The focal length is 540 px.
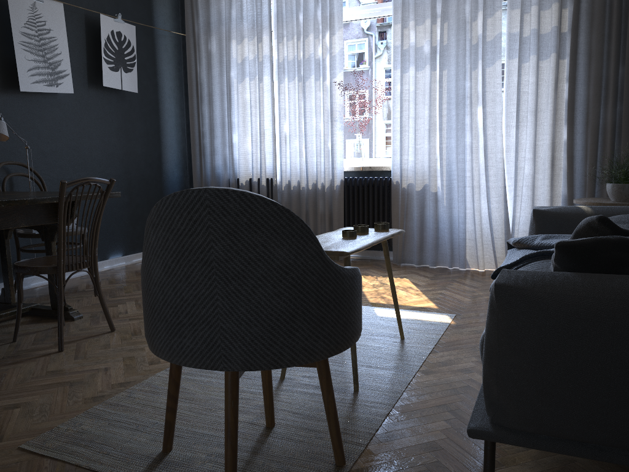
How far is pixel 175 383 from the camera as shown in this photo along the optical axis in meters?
1.61

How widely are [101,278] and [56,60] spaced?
5.47 feet

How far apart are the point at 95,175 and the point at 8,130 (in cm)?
83

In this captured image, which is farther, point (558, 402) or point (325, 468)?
point (325, 468)

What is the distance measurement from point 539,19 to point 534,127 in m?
0.77

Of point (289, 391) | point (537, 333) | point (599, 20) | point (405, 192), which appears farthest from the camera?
point (405, 192)

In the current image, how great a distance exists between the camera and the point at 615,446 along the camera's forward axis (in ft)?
3.88

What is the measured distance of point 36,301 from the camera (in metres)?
3.59

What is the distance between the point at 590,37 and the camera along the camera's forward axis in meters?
3.88

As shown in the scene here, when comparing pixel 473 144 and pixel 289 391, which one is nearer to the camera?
pixel 289 391

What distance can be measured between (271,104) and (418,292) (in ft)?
7.72

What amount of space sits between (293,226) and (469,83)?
3.42 metres

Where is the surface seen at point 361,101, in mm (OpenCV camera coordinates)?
(434, -1320, 5031)

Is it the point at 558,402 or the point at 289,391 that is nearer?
the point at 558,402

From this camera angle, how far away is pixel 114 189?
15.6 ft

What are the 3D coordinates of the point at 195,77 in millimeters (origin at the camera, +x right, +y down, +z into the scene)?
(-1158, -1623, 5277)

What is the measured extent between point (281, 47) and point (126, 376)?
11.4 ft

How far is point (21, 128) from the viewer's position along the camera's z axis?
3913mm

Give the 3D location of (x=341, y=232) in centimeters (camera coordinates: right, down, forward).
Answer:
(12, -6, 253)

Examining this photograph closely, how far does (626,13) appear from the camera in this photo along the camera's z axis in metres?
3.79

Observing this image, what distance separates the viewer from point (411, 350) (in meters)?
2.50

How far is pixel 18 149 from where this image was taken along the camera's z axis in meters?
3.90

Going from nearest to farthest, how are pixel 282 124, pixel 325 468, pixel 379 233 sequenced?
1. pixel 325 468
2. pixel 379 233
3. pixel 282 124
